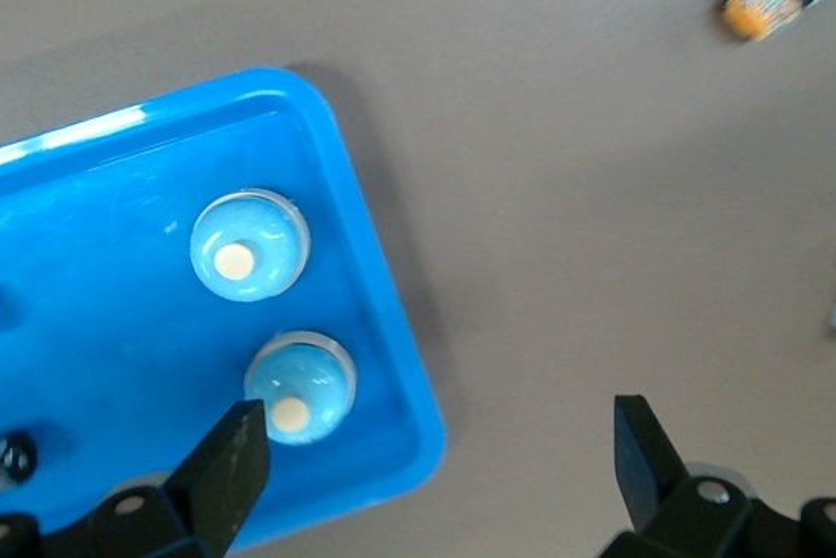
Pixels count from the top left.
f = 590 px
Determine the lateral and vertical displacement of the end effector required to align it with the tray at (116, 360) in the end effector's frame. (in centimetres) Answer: left by 20.6 and down by 6.3
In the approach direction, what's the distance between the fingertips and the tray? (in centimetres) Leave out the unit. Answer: 18.6
